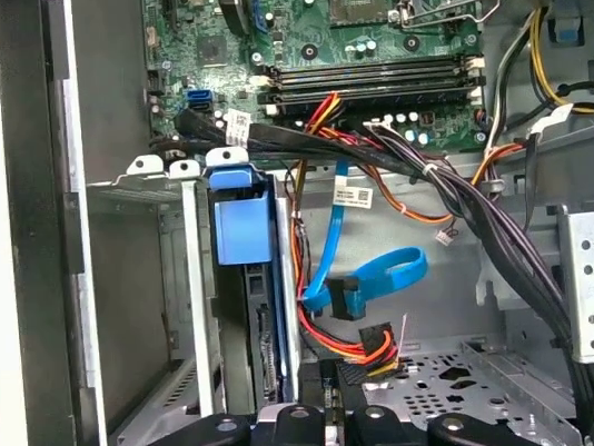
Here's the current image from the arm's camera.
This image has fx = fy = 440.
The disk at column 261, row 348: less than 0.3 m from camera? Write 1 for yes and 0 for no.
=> 1
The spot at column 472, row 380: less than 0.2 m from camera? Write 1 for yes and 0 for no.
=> 0
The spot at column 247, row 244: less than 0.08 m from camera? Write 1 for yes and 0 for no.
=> 0
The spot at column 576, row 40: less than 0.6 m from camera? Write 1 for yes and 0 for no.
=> 1
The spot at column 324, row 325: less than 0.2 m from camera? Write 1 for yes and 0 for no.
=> 0
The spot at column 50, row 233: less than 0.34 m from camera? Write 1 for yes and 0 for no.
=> 1
